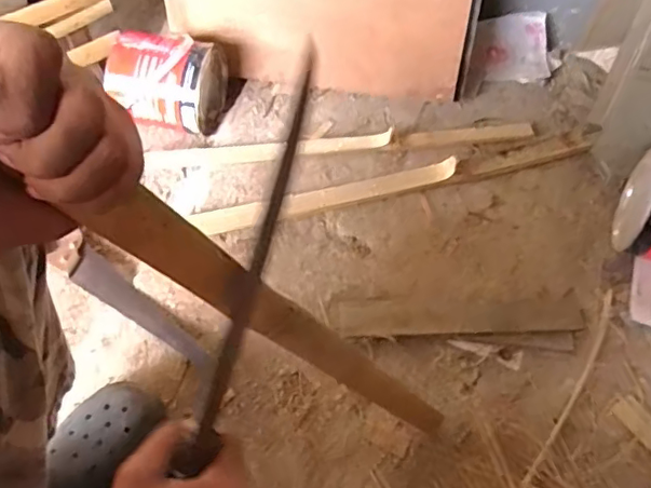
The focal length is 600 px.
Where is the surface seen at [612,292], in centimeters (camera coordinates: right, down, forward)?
(40.7, 6.8, 87.1)

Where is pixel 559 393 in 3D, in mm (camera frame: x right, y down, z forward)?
(305, 195, 798)

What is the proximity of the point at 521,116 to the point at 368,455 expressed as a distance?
62.8 cm

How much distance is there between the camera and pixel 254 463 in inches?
29.58

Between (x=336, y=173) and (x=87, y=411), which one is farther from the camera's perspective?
(x=336, y=173)

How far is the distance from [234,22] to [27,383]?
0.79m

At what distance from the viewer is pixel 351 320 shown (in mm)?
836

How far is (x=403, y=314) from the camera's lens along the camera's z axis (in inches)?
33.18

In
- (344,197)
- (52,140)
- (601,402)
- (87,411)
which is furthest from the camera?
(344,197)

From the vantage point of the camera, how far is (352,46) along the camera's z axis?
40.61 inches

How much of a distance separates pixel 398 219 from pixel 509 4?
46.9cm

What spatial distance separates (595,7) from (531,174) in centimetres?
31.0

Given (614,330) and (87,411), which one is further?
(614,330)

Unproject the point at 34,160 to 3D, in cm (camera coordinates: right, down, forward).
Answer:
(-11.0, -3.2, 22.4)

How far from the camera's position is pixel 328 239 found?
917 millimetres

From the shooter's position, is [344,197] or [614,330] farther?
[344,197]

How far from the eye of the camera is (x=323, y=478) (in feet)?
2.43

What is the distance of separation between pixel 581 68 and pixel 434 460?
0.74 metres

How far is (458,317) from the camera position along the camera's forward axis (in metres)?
0.84

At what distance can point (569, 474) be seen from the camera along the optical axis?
2.369 feet

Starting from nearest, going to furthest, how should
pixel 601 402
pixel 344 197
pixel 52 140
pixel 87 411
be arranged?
pixel 52 140
pixel 87 411
pixel 601 402
pixel 344 197

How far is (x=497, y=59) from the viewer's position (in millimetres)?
1120

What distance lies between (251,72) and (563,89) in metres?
0.55
